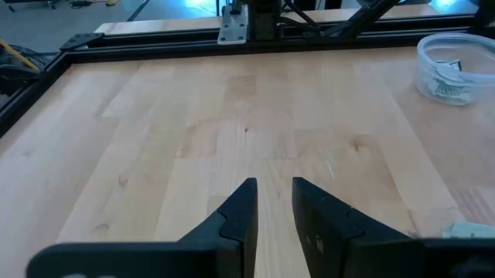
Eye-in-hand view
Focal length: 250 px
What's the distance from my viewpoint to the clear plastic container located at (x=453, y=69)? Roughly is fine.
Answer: About 29 cm
